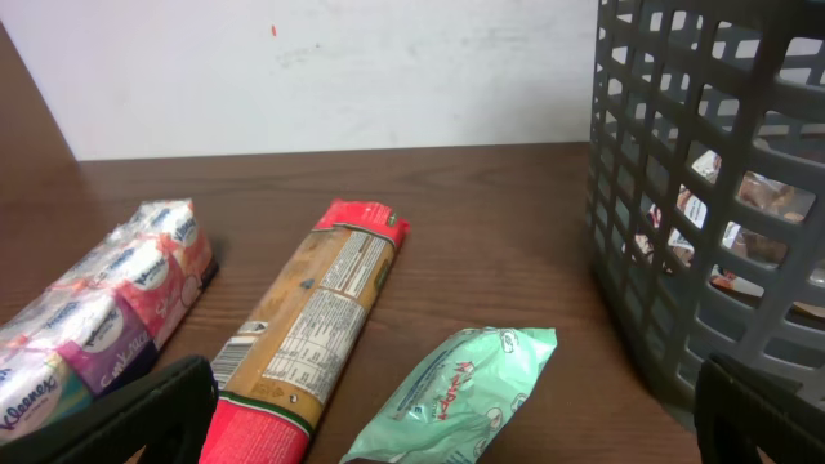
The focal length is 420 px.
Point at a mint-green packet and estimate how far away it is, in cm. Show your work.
Position in the image: (462, 393)
Opposite edges: (415, 369), (494, 435)
Apparent span = sqrt((494 - 415)^2 + (435 - 369)^2) = 103 px
True span: about 5.5 cm
Depth = focal length * true span / apparent span = 420 * 5.5 / 103 = 22.4 cm
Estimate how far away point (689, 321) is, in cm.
20.4
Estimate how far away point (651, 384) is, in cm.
8.8
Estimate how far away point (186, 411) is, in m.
0.083
